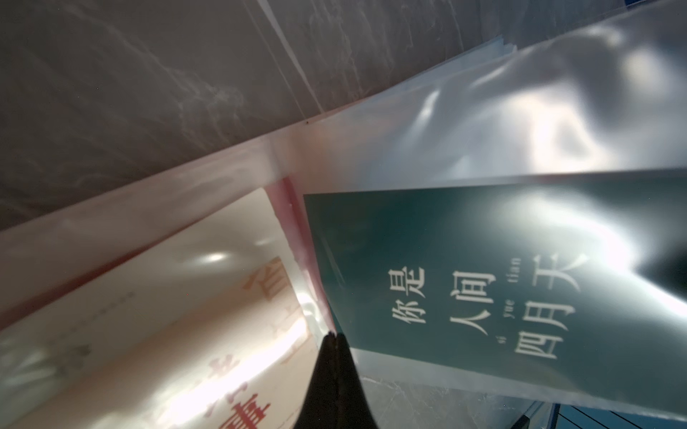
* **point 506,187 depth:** 0.070 m
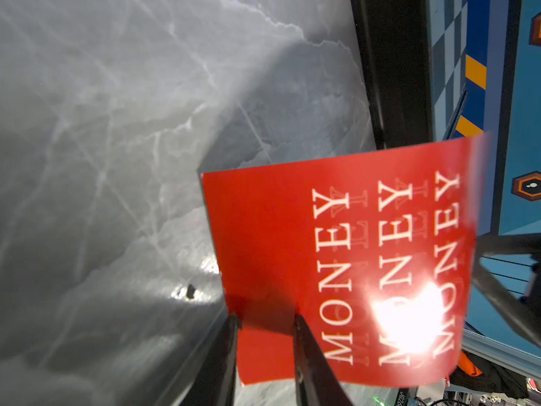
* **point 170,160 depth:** 0.073 m
